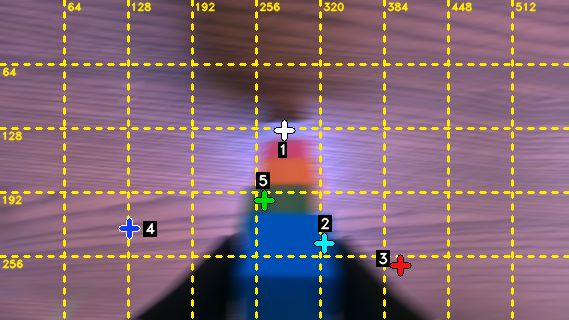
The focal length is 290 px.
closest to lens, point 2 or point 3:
point 2
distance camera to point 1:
175 millimeters
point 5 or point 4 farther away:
point 4
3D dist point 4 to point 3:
222 millimeters
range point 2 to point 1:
98 millimeters
